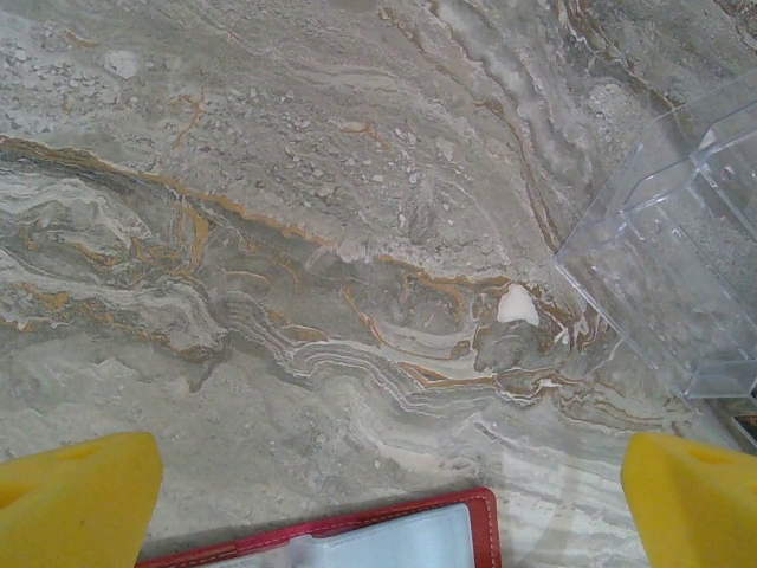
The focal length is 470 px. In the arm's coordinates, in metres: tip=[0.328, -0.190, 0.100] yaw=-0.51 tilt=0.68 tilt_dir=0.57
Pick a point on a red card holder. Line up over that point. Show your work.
Red card holder: pixel (479, 499)
Going straight down, the gripper lands at: (311, 410)
Gap right in the image ≈ 0.068 m
Gap up in the image ≈ -0.038 m
Image right, in the arm's axes = (cos(yaw), sin(yaw)) = (cos(-0.51), sin(-0.51)) = (0.873, -0.488)
Image up, in the arm's axes = (-sin(yaw), cos(yaw)) = (0.488, 0.873)
Move = gap right × image right + gap up × image up = 0.068 × (0.873, -0.488) + (-0.038) × (0.488, 0.873) = (0.041, -0.066) m
Goal = tip + move = (0.328, -0.190) + (0.041, -0.066) = (0.369, -0.256) m
Distance to move = √(0.041² + (-0.066)²) = 0.078 m
Lined up before the move (within 0.02 m)? 0.078 ≥ 0.02, so no
